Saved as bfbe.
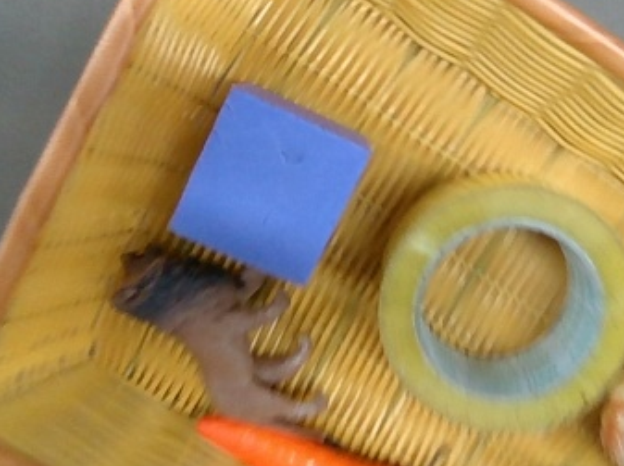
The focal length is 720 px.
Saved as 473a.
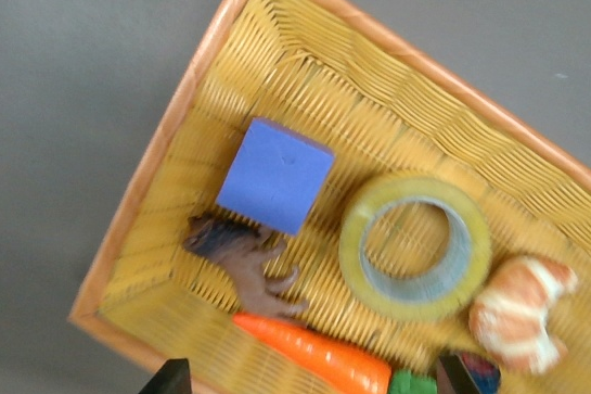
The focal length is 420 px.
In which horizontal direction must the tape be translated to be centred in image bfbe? Left
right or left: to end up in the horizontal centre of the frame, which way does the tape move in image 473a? Left
